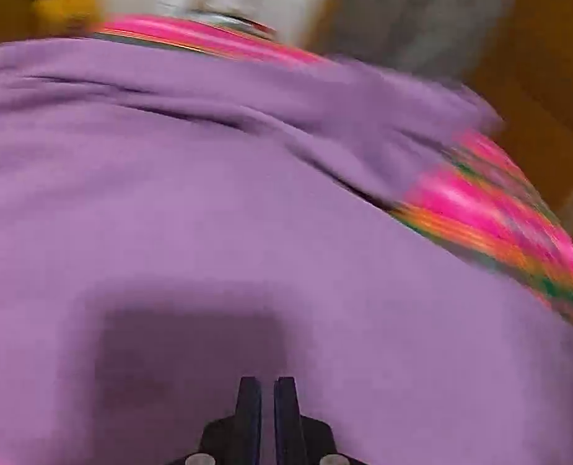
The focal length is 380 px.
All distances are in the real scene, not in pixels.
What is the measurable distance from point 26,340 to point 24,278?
31 millimetres

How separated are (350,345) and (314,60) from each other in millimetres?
512

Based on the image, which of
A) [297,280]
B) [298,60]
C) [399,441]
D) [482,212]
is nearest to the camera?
[399,441]

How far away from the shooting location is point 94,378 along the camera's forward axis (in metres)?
0.119

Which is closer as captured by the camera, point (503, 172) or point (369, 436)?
point (369, 436)

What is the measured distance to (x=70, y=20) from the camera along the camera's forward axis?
0.958m

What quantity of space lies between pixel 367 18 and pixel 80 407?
1.662 m

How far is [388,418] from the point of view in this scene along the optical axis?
0.149m

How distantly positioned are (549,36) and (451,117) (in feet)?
4.139

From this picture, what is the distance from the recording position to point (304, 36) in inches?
48.49

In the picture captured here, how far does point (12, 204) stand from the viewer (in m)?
0.158

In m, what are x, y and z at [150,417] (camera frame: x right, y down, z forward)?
(-0.048, 0.064, 0.116)

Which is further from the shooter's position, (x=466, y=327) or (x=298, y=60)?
(x=298, y=60)

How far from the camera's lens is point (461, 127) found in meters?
0.232

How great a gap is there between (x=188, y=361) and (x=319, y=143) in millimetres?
186

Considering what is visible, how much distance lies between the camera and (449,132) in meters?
0.237

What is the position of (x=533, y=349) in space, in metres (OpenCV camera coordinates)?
(0.178, 0.076, 0.220)

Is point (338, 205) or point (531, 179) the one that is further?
point (531, 179)

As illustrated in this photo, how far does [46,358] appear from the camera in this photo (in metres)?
0.116

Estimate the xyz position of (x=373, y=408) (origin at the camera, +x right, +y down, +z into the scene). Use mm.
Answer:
(39, 76, 150)

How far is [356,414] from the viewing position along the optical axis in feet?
0.477

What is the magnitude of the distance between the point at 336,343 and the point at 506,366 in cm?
12.4

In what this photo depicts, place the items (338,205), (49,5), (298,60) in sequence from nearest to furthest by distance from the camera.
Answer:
(338,205)
(298,60)
(49,5)
